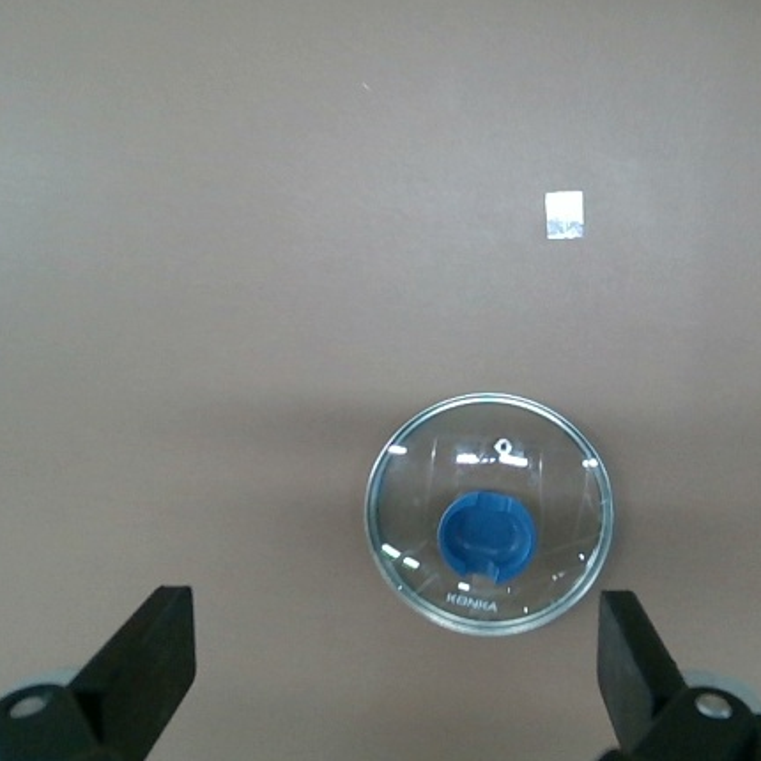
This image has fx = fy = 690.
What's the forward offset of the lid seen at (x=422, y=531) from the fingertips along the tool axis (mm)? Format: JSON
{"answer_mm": 310}
